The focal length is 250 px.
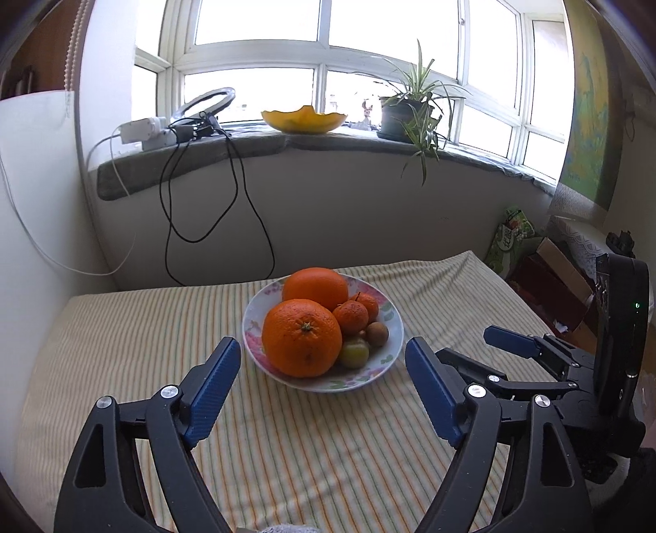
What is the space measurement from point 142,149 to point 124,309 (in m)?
0.355

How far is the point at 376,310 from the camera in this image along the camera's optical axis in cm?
28.2

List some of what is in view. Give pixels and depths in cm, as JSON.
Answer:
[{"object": "flowered white bowl", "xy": [390, 353], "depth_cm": 24.2}, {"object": "potted plant", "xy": [404, 111], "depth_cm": 44.0}, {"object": "small brown fruit", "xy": [377, 333], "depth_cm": 25.3}, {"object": "green fruit", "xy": [355, 355], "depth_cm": 22.9}, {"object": "green bag", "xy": [511, 238], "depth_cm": 66.2}, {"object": "yellow dish", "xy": [304, 120], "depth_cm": 41.9}]

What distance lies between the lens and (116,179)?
35.3 centimetres

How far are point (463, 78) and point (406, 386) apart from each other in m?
1.677

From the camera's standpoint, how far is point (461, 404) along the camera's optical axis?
64mm

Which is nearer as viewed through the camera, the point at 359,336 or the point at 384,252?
the point at 359,336

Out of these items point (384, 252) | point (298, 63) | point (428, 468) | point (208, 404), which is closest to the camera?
point (208, 404)

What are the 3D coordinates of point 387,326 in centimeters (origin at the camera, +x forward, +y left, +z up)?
(27.7, -7.3, -6.2)

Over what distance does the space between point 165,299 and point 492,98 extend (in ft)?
6.487

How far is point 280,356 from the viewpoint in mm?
196

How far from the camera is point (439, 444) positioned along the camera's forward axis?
0.178 meters

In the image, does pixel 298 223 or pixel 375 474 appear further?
pixel 298 223

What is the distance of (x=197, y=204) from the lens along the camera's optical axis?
0.446m

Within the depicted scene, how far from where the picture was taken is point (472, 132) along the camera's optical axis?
48.59 inches

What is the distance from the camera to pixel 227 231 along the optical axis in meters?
0.500

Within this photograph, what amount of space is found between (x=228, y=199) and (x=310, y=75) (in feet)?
3.087

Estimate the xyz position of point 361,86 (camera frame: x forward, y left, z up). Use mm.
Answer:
(1006, -193, 939)
